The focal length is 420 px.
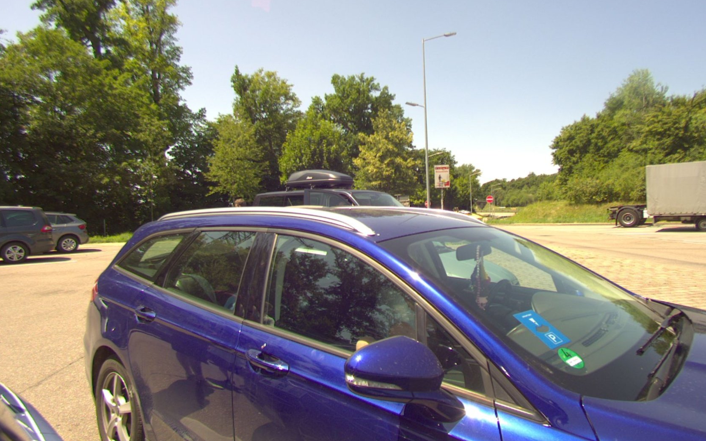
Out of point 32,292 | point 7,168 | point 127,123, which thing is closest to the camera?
point 32,292

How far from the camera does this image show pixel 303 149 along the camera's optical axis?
113 feet

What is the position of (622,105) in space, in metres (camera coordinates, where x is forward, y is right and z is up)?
(47.09, 30.79, 12.76)

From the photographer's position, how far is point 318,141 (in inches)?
1398

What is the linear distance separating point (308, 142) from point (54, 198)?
1779cm

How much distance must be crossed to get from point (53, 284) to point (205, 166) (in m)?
30.6

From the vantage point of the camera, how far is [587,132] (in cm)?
4447

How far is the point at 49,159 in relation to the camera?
80.9ft

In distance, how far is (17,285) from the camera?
29.9 ft

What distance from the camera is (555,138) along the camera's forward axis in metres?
48.5

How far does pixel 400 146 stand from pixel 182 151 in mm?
24205

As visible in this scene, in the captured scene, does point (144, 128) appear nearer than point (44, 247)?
No

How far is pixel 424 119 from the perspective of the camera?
1060 inches

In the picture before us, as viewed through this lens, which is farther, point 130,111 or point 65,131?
point 130,111

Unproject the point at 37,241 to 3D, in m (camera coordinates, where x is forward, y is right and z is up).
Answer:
(13.30, -9.75, -0.62)

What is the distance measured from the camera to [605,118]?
4813 cm

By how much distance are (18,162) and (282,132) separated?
2832 centimetres

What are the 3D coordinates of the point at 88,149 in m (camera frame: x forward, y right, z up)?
(27.69, -17.14, 4.54)

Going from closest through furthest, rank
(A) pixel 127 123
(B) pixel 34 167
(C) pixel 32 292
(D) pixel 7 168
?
(C) pixel 32 292, (D) pixel 7 168, (B) pixel 34 167, (A) pixel 127 123

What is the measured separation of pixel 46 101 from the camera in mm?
27161

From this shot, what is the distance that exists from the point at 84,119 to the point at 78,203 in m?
5.43

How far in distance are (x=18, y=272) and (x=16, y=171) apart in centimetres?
1590
